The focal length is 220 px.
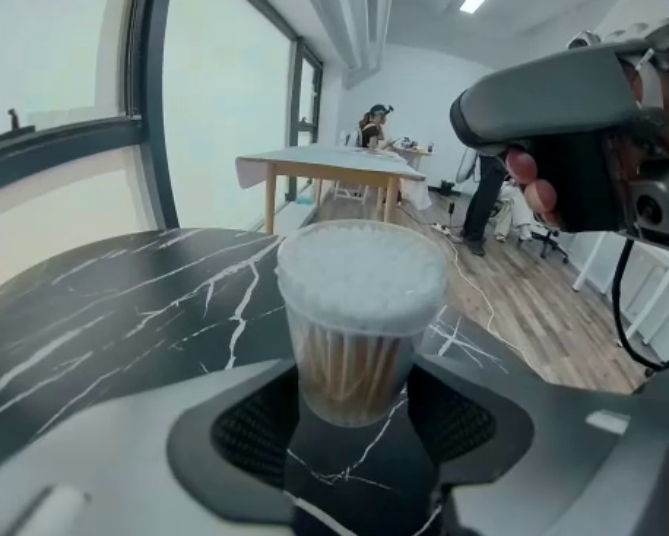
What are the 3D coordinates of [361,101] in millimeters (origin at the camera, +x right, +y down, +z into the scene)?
(405, -2711, 2993)

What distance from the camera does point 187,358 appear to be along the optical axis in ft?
0.52

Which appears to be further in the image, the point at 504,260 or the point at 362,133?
the point at 362,133

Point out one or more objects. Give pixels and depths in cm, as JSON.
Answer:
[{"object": "tub", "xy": [354, 360], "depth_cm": 7.7}]

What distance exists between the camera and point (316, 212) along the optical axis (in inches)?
95.59

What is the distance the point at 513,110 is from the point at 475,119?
0.051 ft

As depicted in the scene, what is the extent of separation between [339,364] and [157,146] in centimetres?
98.7

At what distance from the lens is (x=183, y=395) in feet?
0.22

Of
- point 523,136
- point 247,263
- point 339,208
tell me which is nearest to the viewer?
point 523,136

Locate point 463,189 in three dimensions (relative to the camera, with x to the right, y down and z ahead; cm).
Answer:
(237.2, -143.8, 348.8)

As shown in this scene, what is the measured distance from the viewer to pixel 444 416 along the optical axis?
7.7 centimetres

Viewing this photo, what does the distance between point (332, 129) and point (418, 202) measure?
2.47 meters

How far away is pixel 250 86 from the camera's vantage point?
1.17 meters

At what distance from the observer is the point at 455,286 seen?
1427mm

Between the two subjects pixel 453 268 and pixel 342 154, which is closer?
pixel 342 154

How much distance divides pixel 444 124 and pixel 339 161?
10.896ft

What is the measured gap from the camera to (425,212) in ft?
8.88

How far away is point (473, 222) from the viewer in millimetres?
1970
